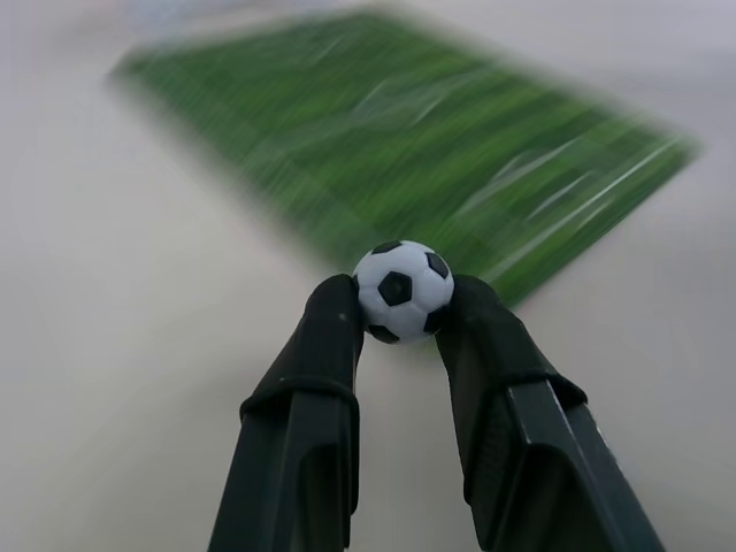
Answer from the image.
between point 665,181 and point 501,327 which is further from camera point 665,181
what depth is point 614,127 at
A rough figure will do. 0.24 metres
how far between point 255,231 and point 614,127
A rough figure will do. 0.20 metres
Measure the straight-line distance from point 469,460 to point 546,375. A rough figure will do. 0.02 metres
Which has more distance from the camera: point 546,375 or point 255,231? point 255,231
